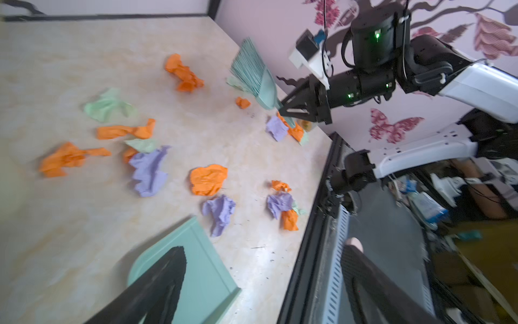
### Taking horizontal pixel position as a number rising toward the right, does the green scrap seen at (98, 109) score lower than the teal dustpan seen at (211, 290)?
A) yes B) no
A

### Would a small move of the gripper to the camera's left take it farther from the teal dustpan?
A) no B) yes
A

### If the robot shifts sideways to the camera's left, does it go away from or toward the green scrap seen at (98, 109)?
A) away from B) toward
B

